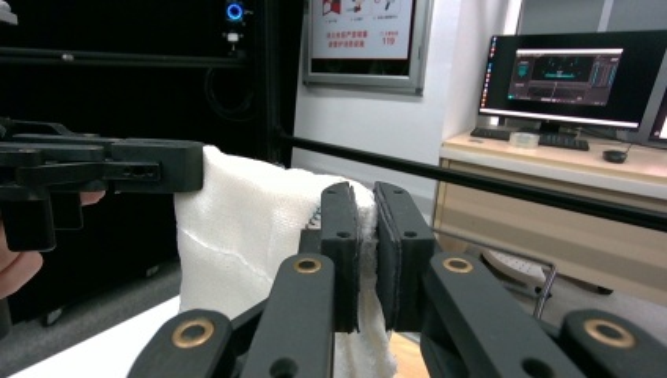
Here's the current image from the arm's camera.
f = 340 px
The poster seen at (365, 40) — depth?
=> 57.8 inches.
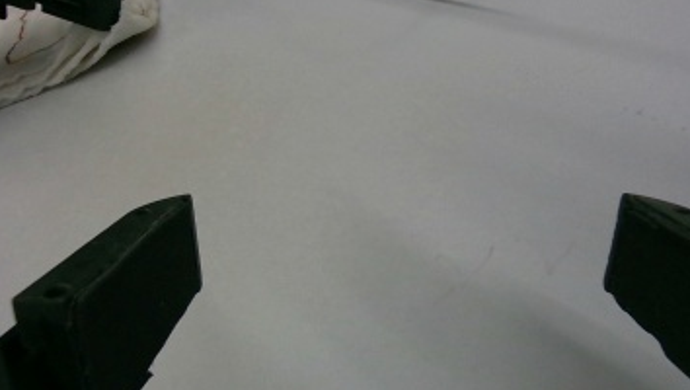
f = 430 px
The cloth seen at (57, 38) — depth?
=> 11.5 inches.
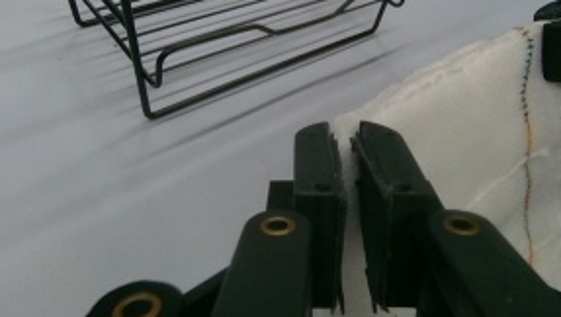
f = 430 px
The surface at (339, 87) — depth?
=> 11.6 inches.
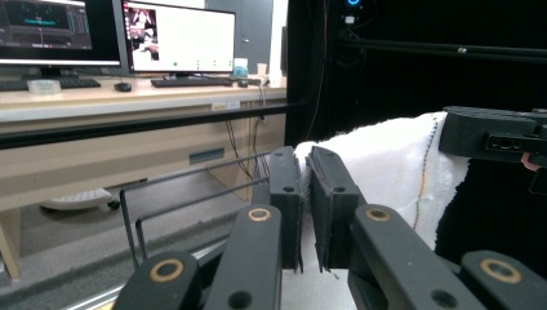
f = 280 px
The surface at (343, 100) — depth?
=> 58.5 inches.
